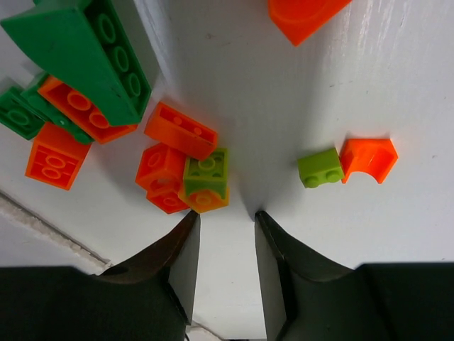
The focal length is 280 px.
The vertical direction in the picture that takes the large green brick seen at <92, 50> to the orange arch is down.
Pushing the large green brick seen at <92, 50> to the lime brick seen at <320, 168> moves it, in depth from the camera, farther
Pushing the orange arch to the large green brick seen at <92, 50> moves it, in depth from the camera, closer
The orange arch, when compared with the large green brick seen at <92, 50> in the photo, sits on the right.
